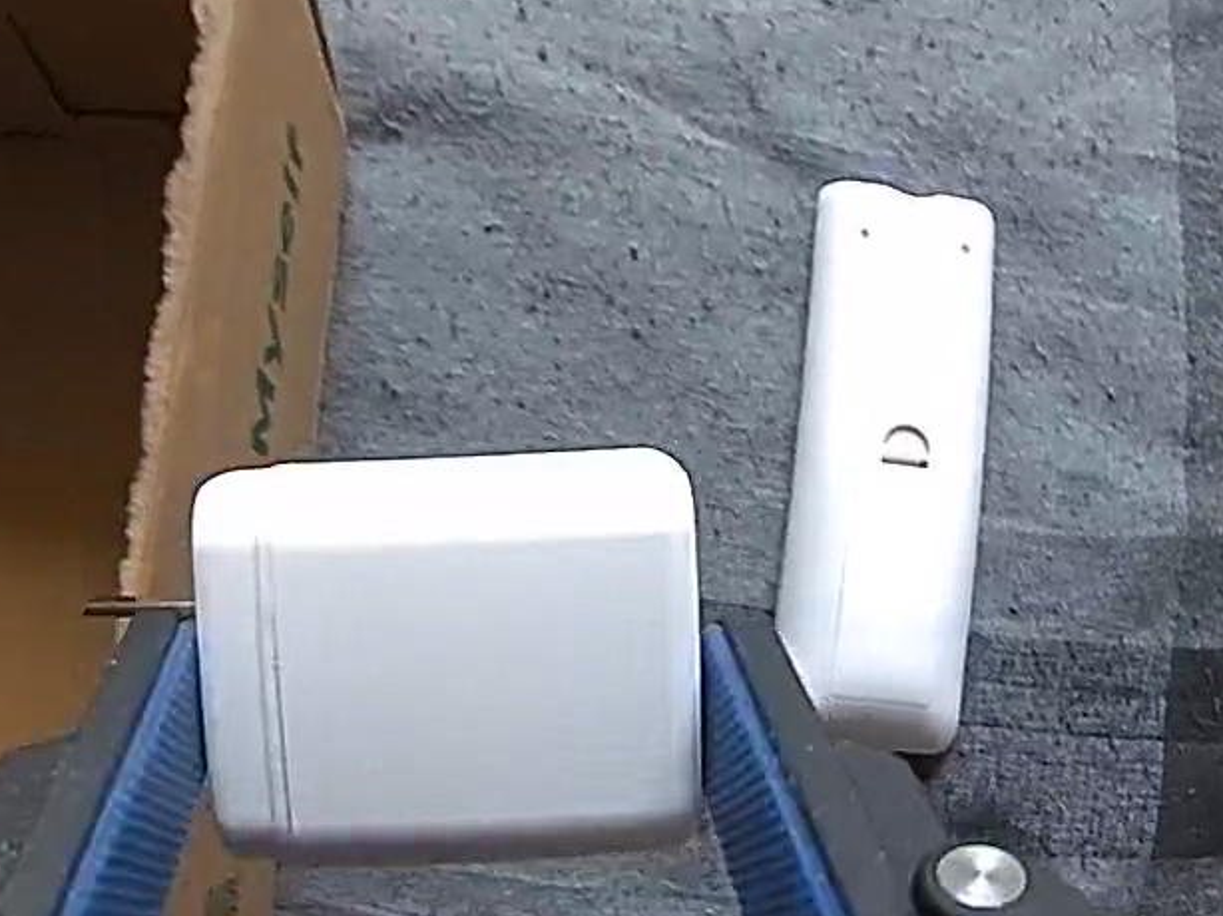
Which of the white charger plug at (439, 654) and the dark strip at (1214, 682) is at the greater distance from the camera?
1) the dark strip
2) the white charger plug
1
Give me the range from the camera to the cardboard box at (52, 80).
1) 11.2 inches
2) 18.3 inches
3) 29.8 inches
1
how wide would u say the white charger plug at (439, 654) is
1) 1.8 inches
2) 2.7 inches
1
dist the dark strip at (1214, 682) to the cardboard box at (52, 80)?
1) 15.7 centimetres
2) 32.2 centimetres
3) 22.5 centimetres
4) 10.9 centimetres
2
